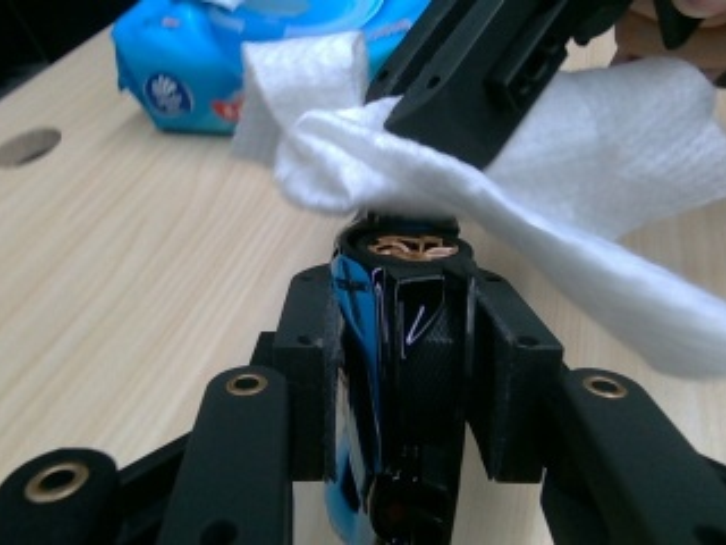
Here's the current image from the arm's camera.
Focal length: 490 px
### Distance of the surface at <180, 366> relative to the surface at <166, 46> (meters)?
0.195

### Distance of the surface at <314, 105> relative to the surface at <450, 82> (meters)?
0.028

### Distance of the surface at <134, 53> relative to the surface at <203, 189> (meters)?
0.094

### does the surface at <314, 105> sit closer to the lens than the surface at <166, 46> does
yes

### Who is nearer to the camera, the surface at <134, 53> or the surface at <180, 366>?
surface at <180, 366>

